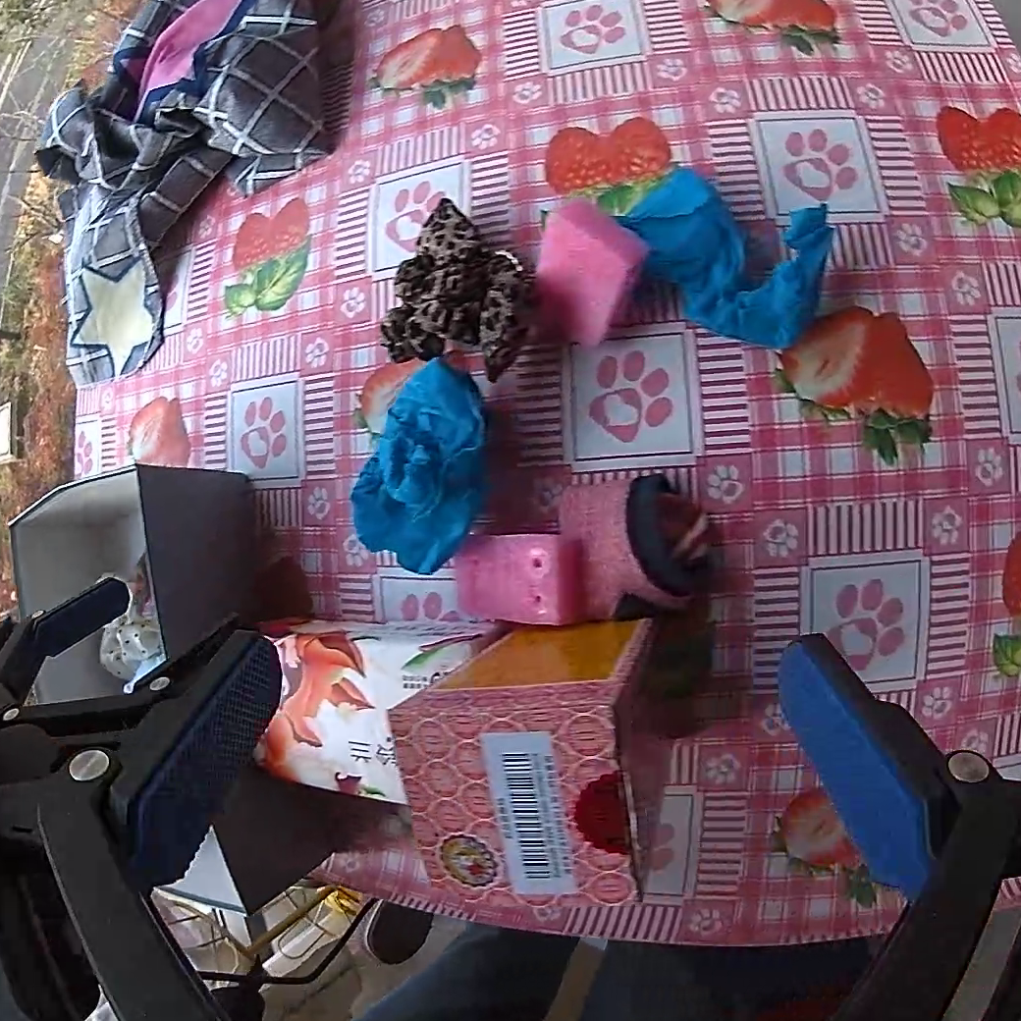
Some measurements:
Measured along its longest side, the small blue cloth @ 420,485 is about 0.09 m.
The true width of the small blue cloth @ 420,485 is 0.06 m.
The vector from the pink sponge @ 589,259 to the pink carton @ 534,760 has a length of 0.21 m.
